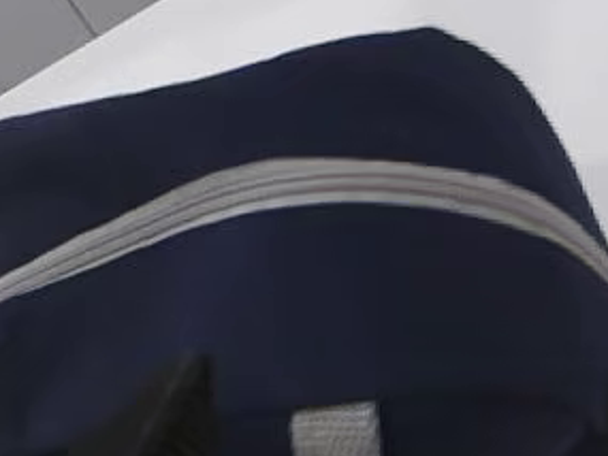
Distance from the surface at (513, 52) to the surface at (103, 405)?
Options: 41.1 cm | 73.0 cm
41.1 cm
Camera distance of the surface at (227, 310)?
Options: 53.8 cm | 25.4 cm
25.4 cm
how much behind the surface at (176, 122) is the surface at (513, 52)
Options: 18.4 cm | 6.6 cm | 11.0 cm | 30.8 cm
30.8 cm
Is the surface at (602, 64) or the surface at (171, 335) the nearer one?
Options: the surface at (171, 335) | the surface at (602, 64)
the surface at (171, 335)
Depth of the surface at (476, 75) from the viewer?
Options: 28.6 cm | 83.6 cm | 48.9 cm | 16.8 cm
28.6 cm
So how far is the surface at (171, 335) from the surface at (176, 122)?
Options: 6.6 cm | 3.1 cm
6.6 cm
